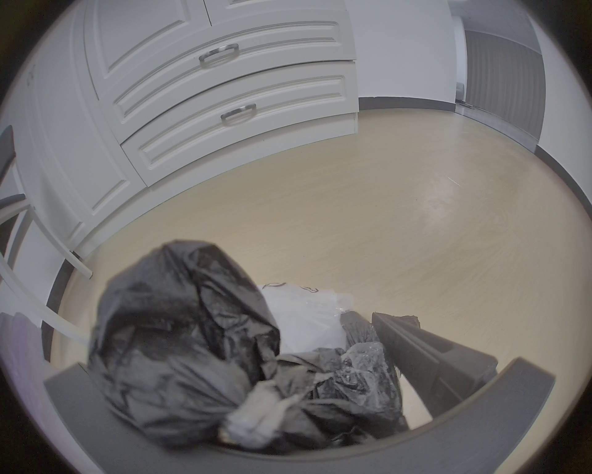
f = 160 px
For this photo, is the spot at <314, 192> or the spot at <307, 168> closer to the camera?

The spot at <314, 192> is closer to the camera.

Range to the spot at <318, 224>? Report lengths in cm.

Close to 25 cm.

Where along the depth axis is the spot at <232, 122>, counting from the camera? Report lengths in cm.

The depth is 40 cm.

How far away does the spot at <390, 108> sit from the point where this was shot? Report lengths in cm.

It's 90 cm away.

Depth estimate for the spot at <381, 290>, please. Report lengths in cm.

Looks like 16 cm.

